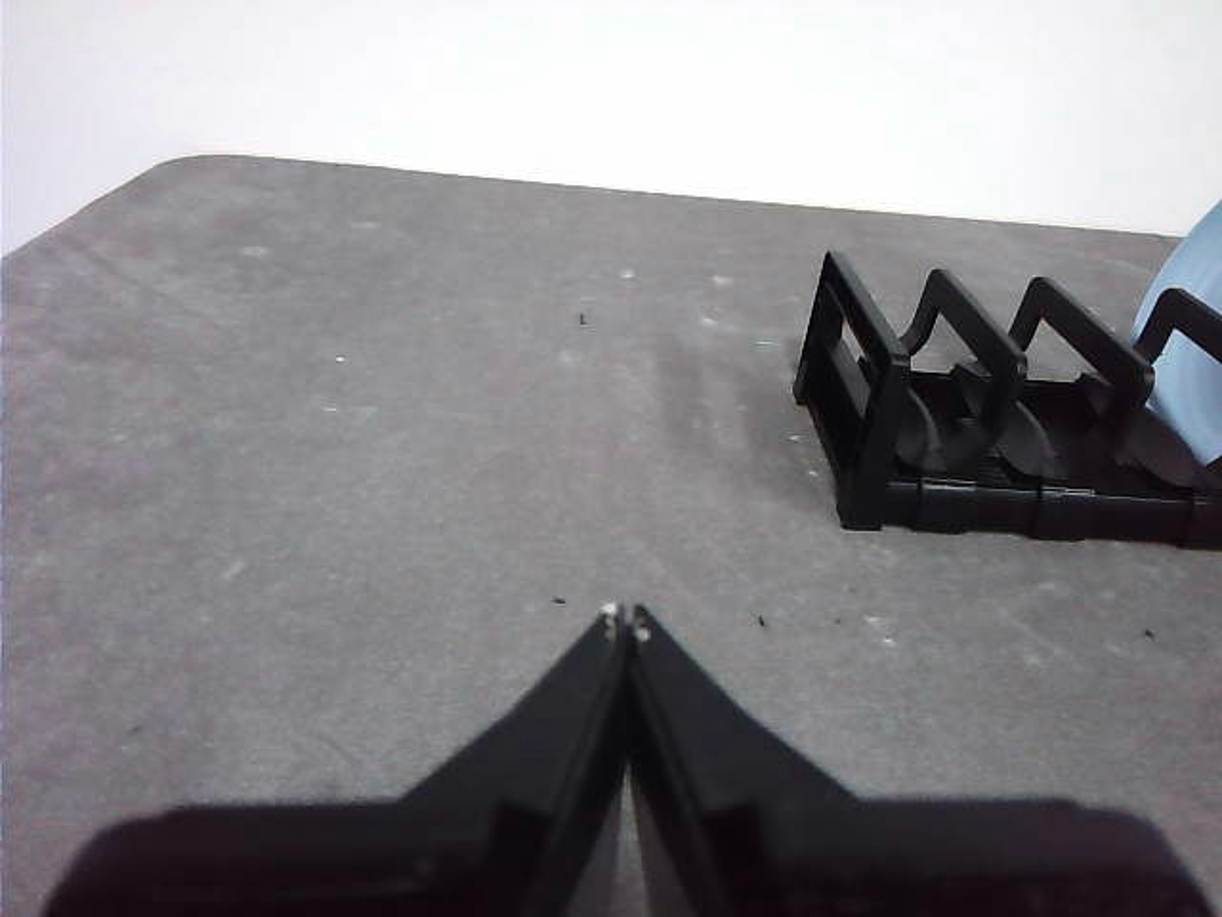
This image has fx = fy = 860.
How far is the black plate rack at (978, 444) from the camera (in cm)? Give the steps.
Real size: about 16.2 cm
Opposite edges: (794, 388), (1147, 407)
Size in pixels = sqrt((1147 - 794)^2 + (407 - 388)^2) = 354 px
Depth = focal length * real size / size in pixels = 860 * 16.2 / 354 = 39.4 cm
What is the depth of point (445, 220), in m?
0.640
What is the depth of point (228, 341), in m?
0.448
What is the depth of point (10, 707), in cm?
25.0
